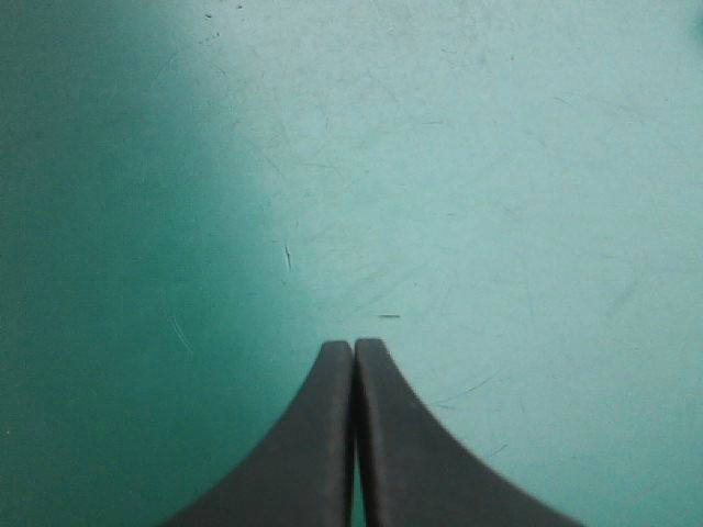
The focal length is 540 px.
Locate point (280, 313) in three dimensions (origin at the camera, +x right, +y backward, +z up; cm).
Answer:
(-2.7, -21.9, -3.1)

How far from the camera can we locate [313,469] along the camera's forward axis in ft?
0.231

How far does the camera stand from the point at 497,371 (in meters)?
0.212

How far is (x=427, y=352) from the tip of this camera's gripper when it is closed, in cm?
10.0

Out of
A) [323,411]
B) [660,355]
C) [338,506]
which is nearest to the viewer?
[338,506]

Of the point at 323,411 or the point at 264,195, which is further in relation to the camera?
the point at 264,195

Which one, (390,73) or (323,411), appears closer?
(323,411)

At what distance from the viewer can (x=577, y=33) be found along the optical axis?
0.264 m

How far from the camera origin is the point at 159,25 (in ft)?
0.866

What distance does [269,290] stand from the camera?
22.2 cm

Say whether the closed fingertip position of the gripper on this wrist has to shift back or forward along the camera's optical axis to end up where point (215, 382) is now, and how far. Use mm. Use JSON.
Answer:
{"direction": "forward", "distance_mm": 90}

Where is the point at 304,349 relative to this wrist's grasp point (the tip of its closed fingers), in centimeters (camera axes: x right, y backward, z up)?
(-1.8, -9.4, -1.3)

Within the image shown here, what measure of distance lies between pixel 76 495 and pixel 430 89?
219 millimetres

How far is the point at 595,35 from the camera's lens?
0.864ft

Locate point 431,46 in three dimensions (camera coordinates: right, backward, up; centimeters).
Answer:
(4.0, -26.1, 9.1)

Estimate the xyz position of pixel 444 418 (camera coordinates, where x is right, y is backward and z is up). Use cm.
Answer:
(3.7, -20.6, -6.9)

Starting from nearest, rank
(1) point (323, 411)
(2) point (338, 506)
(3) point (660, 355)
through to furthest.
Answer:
1. (2) point (338, 506)
2. (1) point (323, 411)
3. (3) point (660, 355)

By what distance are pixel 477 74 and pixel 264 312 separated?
0.484 ft

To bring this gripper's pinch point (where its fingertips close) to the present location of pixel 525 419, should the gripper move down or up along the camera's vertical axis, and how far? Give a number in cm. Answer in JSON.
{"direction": "down", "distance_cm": 3.8}

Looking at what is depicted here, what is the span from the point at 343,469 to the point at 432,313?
0.151 m

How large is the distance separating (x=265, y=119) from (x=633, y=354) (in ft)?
0.598

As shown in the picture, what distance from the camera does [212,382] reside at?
210 millimetres

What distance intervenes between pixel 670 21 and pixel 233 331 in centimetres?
25.2

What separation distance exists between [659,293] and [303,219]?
149 millimetres

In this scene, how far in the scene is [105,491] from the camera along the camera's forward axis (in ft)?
0.648

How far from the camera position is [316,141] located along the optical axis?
0.245 meters
